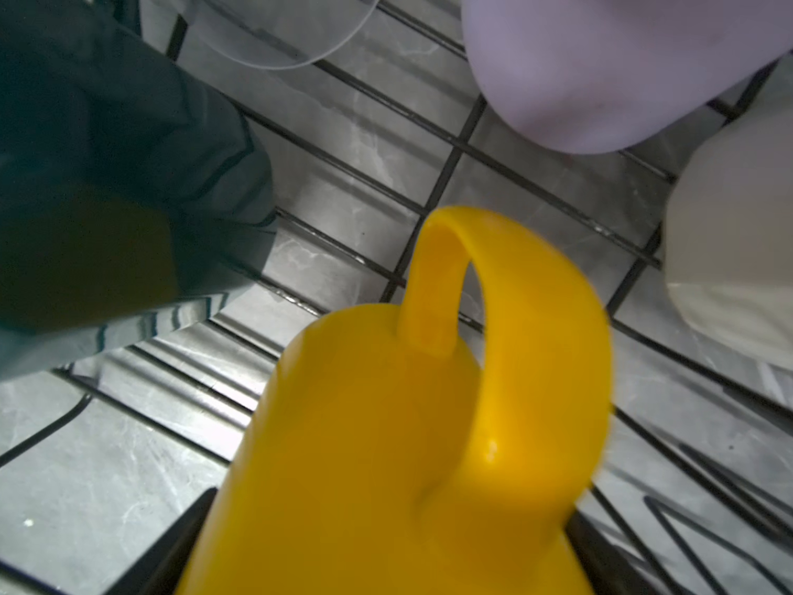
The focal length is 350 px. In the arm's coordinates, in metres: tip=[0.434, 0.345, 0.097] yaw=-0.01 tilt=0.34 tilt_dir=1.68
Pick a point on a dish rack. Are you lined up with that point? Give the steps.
Dish rack: at (740, 551)
Going straight down, the gripper lands at: (378, 399)
Error right in the picture ≈ 0.176 m
Error up in the picture ≈ -0.068 m
Picture right, in the arm's axes = (cos(yaw), sin(yaw)) = (cos(-0.01), sin(-0.01)) = (1.000, -0.010)
Picture up, in the arm's axes = (-sin(yaw), cos(yaw)) = (0.010, 1.000)
Move = error right × picture right + error up × picture up = 0.176 × (1.000, -0.010) + (-0.068) × (0.010, 1.000) = (0.175, -0.070) m
Target = tip + move = (0.434, 0.345) + (0.175, -0.070) = (0.609, 0.275) m
Distance to move = √(0.175² + (-0.070)²) = 0.188 m
Lined up (within 0.02 m)? 0.188 ≥ 0.02, so no
